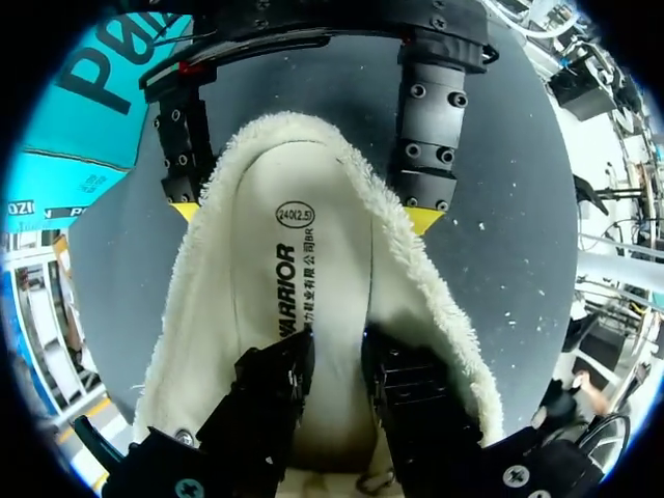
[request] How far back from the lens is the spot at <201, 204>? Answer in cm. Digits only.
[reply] 7.9
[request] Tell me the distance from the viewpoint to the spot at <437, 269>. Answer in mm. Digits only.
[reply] 115
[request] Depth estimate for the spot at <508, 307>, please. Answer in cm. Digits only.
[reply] 11.8
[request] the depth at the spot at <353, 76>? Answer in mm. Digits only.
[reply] 104
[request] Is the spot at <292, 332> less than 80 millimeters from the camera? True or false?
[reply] False
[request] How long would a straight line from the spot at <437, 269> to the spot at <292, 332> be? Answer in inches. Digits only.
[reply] 3.4
